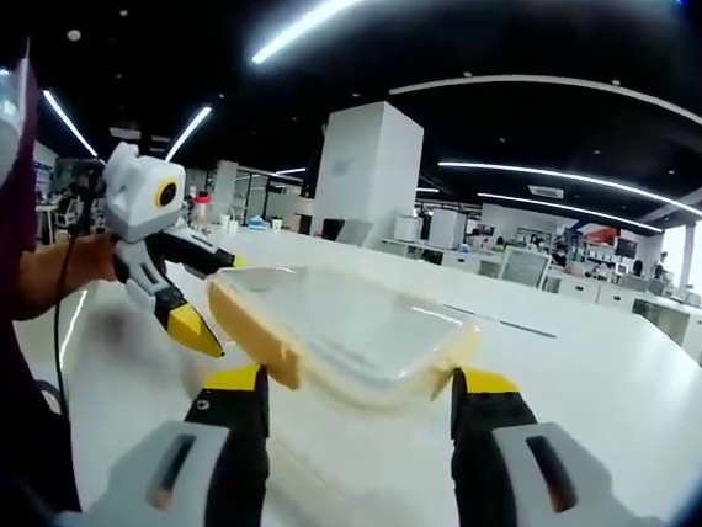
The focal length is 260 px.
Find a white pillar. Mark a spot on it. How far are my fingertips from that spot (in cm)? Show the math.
Where the fingertips would meet: at (381, 364), depth ≈ 12.8 cm
White pillar: at (370, 174), depth ≈ 317.5 cm
Ahead = object depth − fingertip depth = 317.5 − 12.8 = 304.7 cm
Right of the fingertips ≈ 11.5 cm
Down from the fingertips ≈ -111.7 cm
Distance = √(ahead² + right² + down²) = √(304.7² + 11.5² + (-111.7)²) = 324.7 cm
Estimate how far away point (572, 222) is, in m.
4.81
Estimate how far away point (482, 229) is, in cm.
527.6
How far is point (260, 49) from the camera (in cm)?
193.4
